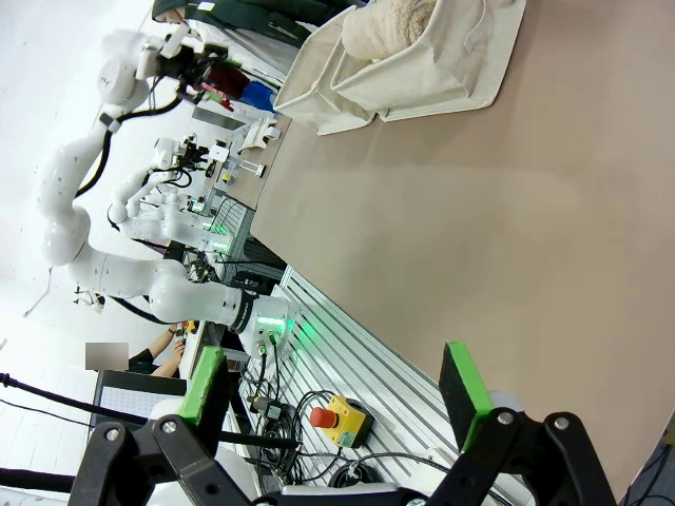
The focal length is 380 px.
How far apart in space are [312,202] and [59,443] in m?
3.579

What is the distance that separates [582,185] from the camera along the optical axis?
0.304 metres

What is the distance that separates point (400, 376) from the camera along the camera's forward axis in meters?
0.654

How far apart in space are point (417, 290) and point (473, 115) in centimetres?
24.4

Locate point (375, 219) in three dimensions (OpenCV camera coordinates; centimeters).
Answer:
(5.9, -6.4, 59.4)

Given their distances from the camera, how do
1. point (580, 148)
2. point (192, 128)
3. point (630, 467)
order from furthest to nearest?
point (192, 128), point (580, 148), point (630, 467)

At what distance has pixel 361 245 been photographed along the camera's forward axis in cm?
60.7

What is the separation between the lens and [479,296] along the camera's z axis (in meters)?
0.379

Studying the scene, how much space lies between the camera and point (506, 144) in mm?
401

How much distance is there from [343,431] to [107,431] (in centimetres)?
62.7

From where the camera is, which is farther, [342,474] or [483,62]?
[342,474]

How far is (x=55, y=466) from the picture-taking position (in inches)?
93.89

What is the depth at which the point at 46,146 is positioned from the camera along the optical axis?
3.670 m

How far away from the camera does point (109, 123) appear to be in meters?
0.729

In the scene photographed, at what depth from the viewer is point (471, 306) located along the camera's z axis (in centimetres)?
38.4

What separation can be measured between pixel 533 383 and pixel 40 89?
558.5cm

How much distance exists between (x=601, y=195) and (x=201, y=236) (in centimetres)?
202.7

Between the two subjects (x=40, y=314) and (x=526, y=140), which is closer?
(x=526, y=140)

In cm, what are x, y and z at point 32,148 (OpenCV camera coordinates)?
(-386.9, -142.4, 358.2)

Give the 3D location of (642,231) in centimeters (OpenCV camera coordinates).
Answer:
(25.0, -2.4, 24.3)

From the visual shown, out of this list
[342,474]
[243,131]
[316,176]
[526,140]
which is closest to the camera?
[526,140]

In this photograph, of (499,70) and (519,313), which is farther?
(499,70)

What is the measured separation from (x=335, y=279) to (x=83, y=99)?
4.940 meters
